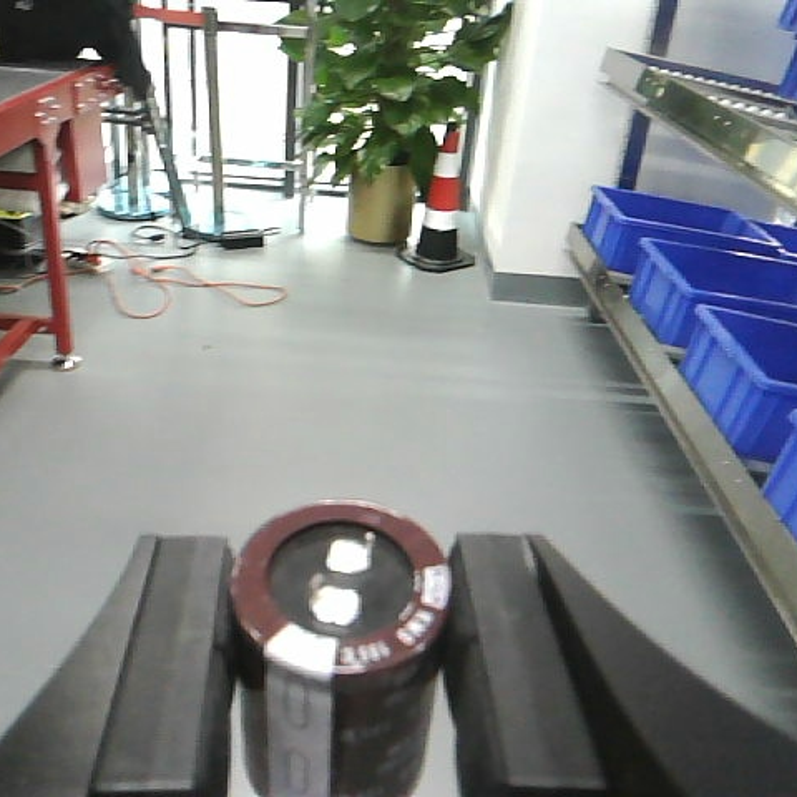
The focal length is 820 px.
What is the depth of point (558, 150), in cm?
296.2
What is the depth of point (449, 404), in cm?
243.4
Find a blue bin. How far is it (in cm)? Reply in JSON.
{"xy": [751, 366], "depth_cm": 162.0}
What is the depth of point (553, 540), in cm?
187.0
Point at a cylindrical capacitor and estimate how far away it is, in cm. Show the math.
Pixel: (342, 581)
Edge pixels: (239, 649), (437, 649)
Apparent size = 437 - 239 = 198 px
Real size: about 2.4 cm
Depth = focal length * real size / apparent size = 820 * 2.4 / 198 = 9.9 cm
